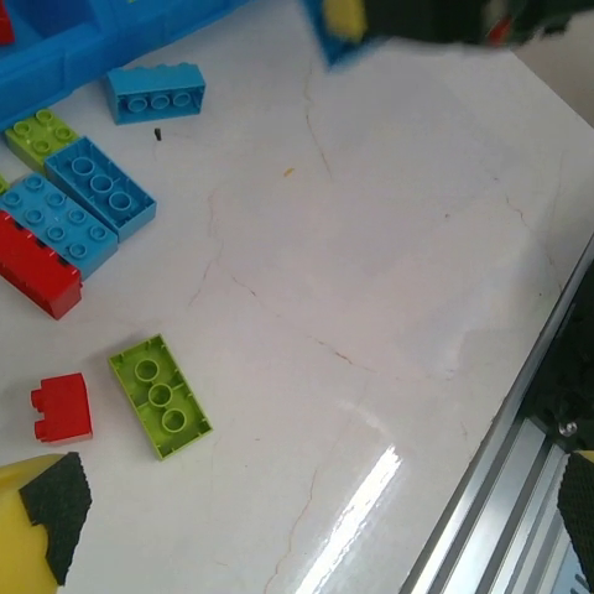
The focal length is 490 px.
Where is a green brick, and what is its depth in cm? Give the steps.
Position in the image: (159, 392)
Endpoints: (134, 346), (186, 445)
Span in the image = √((186 − 134)² + (445 − 346)²) = 112 px
Actual span ≈ 6.3 cm
Depth = focal length × actual span ÷ span in the image = 490 × 6.3 ÷ 112 = 27.6 cm
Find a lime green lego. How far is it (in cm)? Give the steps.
Position in the image: (37, 136)
Endpoints: (19, 158), (58, 118)
Span in the image = √((58 − 19)² + (158 − 118)²) = 56 px
Actual span ≈ 3.5 cm
Depth = focal length × actual span ÷ span in the image = 490 × 3.5 ÷ 56 = 30.6 cm
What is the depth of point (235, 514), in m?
0.28
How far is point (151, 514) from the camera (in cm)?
26.4
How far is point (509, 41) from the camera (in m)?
0.19
